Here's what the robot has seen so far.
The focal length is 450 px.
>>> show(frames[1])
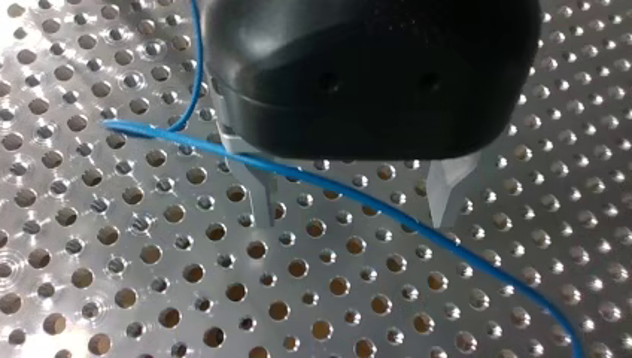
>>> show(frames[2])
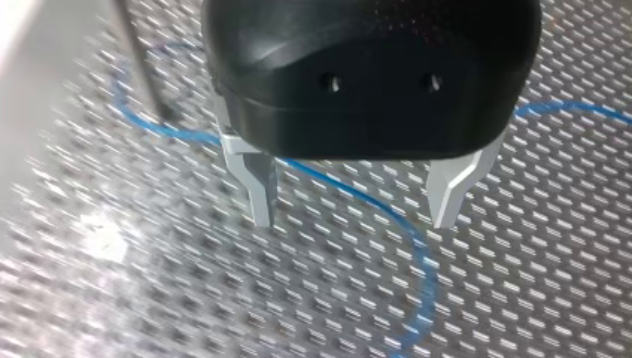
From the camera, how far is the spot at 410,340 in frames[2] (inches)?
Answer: 12.0 inches
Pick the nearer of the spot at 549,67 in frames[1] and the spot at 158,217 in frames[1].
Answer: the spot at 158,217 in frames[1]
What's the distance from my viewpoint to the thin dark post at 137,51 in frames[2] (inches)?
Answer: 10.2 inches
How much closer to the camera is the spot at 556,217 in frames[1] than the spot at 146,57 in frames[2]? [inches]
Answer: 4.7 inches
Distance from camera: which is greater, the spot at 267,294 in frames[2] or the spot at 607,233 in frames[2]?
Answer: the spot at 607,233 in frames[2]
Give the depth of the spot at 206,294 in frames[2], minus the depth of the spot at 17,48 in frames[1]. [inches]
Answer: 2.9 inches
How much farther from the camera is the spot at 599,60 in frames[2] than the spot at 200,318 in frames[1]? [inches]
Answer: 8.9 inches
